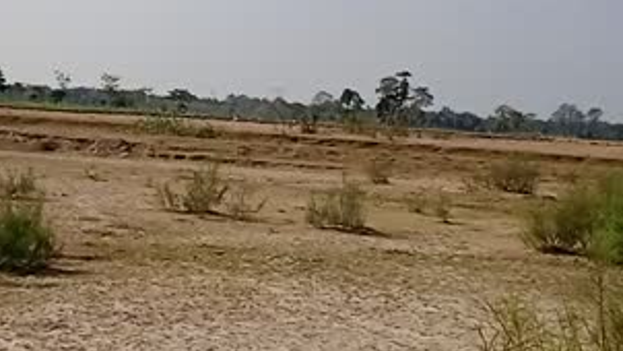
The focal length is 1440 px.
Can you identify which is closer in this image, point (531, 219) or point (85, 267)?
point (85, 267)

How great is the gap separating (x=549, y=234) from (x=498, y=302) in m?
9.15

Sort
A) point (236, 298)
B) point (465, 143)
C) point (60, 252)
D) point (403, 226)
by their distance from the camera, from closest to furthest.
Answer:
point (236, 298)
point (60, 252)
point (403, 226)
point (465, 143)

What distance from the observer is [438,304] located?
18323 millimetres

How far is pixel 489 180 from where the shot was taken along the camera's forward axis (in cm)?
4351

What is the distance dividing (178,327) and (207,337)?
569mm

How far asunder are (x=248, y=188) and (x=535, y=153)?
89.3ft

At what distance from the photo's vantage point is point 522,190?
41699mm

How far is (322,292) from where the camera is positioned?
18.8 m

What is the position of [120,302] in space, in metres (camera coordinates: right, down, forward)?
(-2.20, 1.47, 16.55)

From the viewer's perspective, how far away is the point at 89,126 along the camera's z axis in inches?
2263

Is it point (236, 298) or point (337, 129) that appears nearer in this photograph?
point (236, 298)

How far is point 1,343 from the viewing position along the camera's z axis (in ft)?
44.5

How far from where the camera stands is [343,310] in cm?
1732

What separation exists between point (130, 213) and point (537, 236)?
7494 millimetres

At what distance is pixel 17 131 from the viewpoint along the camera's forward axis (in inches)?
2019

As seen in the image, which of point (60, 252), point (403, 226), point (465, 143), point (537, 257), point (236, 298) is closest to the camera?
point (236, 298)

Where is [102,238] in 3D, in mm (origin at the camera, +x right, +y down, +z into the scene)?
(-3343, 1011, 22887)

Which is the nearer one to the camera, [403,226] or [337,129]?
[403,226]

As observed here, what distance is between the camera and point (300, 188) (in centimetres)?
3719

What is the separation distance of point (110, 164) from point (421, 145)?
65.7 feet

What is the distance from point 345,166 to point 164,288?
3163cm

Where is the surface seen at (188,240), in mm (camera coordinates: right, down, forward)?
(-1992, 1059, 23375)
